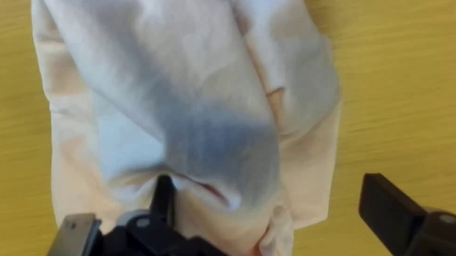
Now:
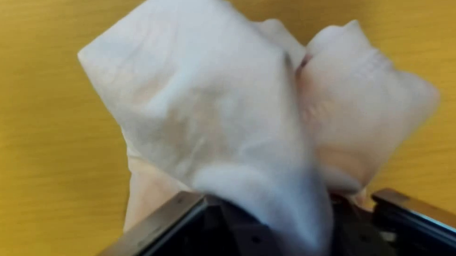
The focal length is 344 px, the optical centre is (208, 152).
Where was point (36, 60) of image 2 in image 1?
hidden
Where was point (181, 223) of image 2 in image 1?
on the gripper
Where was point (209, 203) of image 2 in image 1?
on the gripper
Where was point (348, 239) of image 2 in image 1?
on the gripper
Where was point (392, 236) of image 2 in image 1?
on the gripper
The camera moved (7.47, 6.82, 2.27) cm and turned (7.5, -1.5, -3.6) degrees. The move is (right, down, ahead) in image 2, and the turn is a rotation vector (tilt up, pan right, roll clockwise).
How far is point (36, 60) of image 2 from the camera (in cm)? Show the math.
Same point in image 1: hidden, so can't triangulate
Depth ≈ 21.0 cm
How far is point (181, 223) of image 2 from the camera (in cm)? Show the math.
Same point in image 1: it moves with the camera, so can't triangulate
Depth ≈ 11.2 cm
